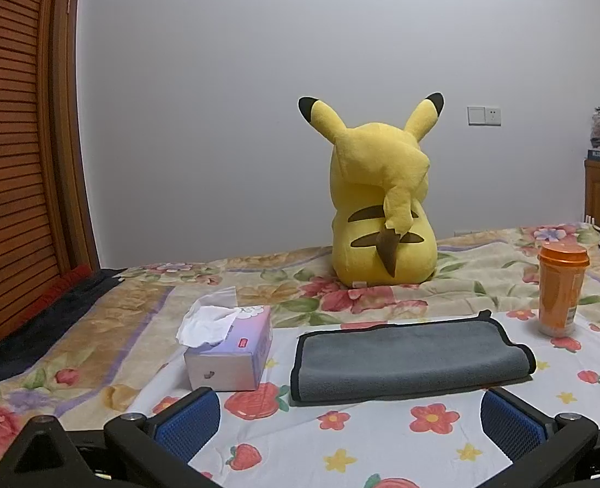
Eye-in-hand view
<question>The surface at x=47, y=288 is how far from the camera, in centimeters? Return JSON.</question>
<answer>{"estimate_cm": 81.3}</answer>
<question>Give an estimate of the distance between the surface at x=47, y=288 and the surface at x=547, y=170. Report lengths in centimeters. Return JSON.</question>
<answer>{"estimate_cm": 206.0}</answer>
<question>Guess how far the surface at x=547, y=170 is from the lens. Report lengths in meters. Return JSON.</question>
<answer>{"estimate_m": 1.718}</answer>
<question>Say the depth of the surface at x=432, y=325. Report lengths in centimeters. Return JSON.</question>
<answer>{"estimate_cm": 57.7}</answer>
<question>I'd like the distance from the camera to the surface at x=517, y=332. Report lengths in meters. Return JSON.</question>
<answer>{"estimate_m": 0.535}</answer>
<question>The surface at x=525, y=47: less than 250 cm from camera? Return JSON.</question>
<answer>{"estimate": true}</answer>
